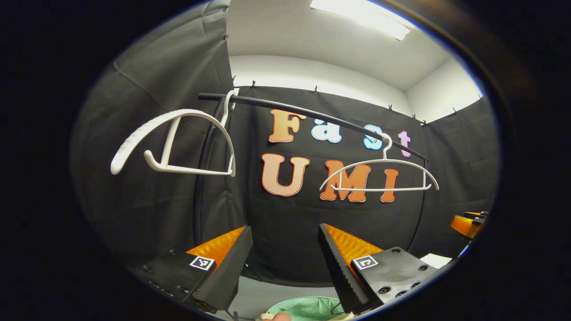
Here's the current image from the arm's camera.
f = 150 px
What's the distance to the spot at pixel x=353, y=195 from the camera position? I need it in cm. Approximately 88.1 cm.
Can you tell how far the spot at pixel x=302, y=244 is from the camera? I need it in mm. Approximately 868 mm.
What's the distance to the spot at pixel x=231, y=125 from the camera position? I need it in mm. Approximately 1024 mm.
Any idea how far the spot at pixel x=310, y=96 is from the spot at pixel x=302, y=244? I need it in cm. Approximately 132.6 cm.
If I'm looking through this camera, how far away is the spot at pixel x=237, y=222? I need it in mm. Approximately 926 mm.
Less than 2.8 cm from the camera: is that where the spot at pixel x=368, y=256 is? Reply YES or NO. NO.
